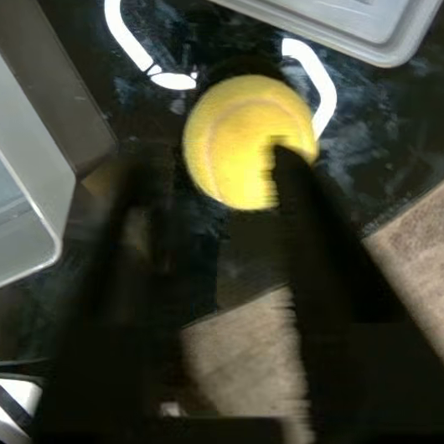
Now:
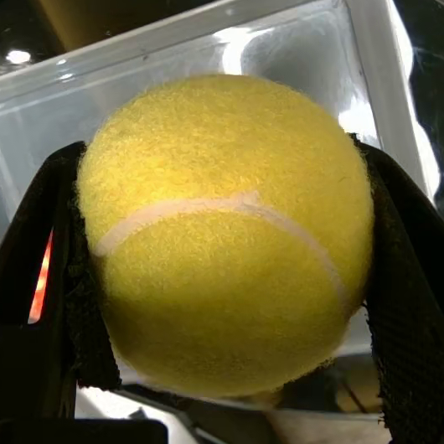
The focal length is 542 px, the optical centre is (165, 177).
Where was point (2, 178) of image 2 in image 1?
out of view
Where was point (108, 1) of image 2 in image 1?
out of view
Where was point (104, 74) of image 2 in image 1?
out of view
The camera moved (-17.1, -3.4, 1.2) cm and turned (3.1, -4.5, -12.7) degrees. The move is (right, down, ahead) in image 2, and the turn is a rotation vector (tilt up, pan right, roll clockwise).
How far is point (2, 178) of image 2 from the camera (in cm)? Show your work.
In image 1: out of view, so can't triangulate
Depth ≈ 35.4 cm
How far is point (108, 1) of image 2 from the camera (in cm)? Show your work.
In image 1: out of view, so can't triangulate
Depth ≈ 30.9 cm
